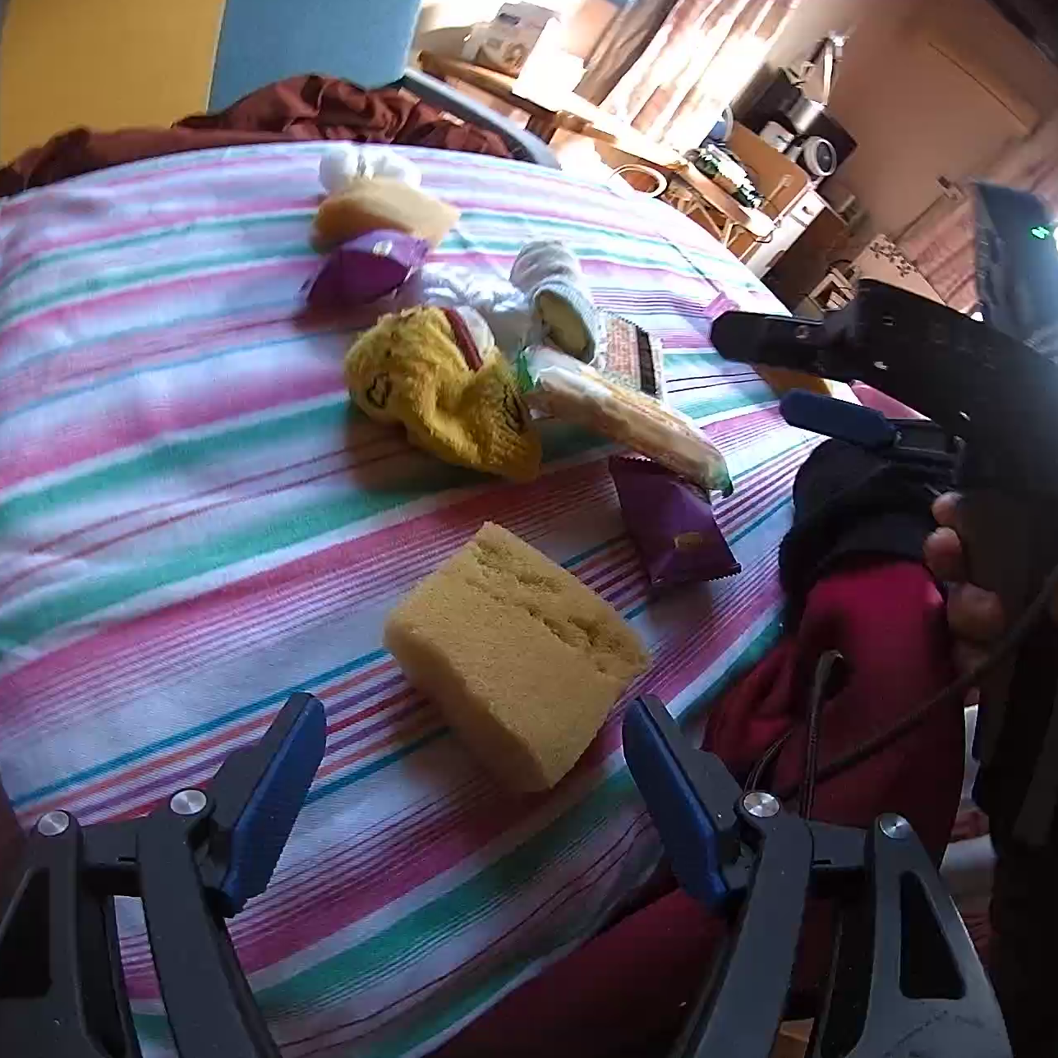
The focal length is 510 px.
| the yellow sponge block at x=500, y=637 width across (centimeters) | 6.5 |
